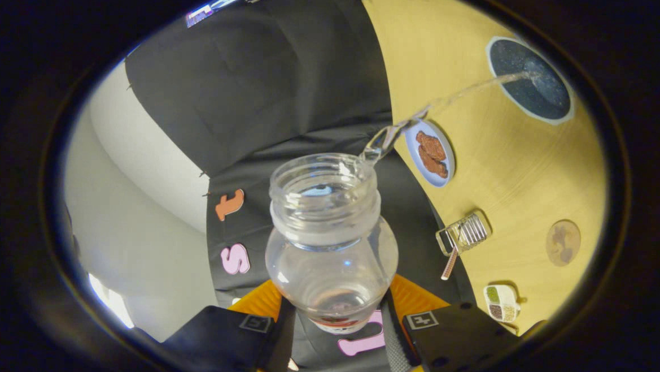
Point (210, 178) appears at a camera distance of 136.5cm.
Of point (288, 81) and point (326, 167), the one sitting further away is point (288, 81).
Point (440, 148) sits 36.1cm from the camera.
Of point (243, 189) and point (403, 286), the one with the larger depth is point (243, 189).
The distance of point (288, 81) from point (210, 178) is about 110.9cm.
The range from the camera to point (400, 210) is 70.8cm.
